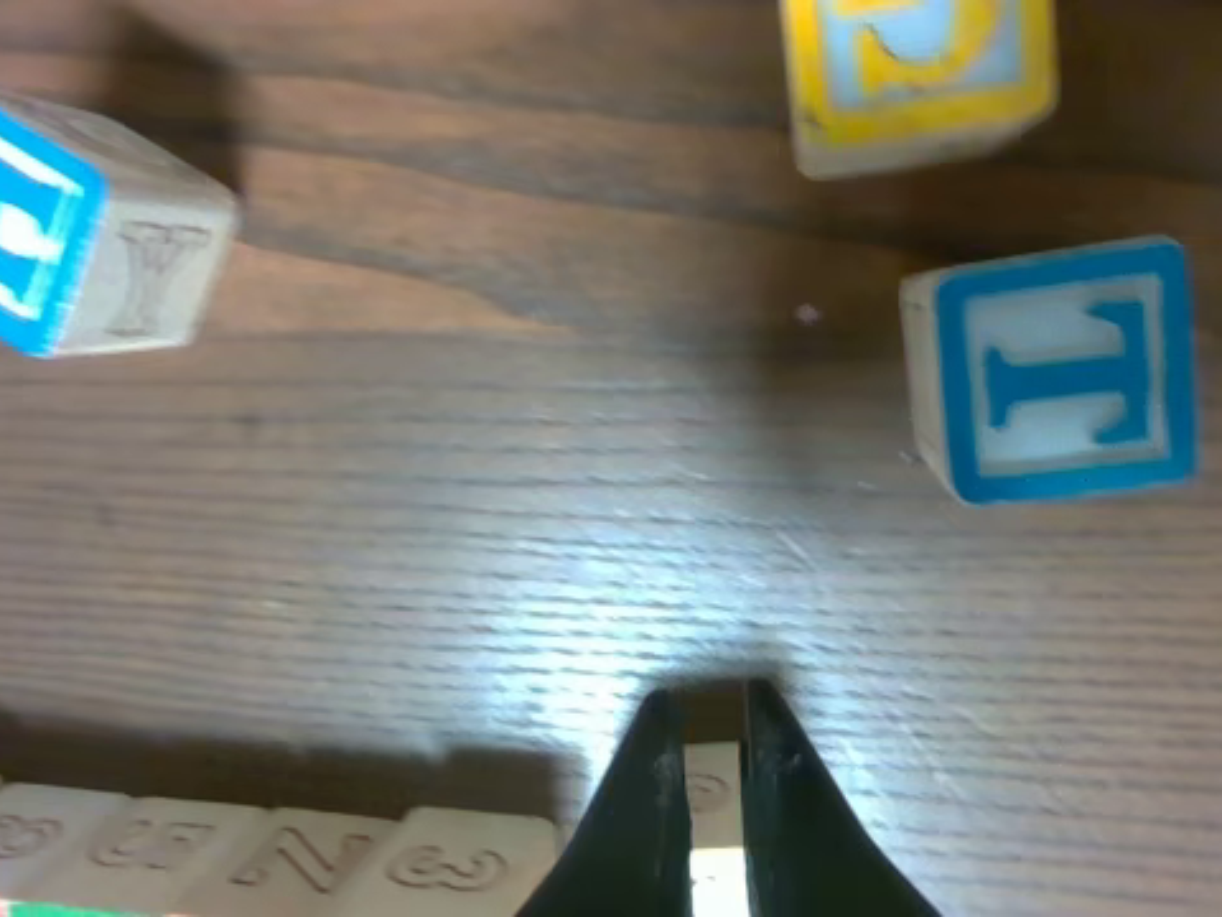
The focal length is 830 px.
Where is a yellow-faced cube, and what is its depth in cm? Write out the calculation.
Position in the image: (925, 75)
Opposite edges: (793, 89), (1055, 89)
Apparent size = 1055 - 793 = 262 px
True size ≈ 3.1 cm
Distance from the camera = focal length · true size / apparent size = 830 · 3.1 / 262 = 9.8 cm
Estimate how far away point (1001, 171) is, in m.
0.127
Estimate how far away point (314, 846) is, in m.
0.156
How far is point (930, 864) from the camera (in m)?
0.150
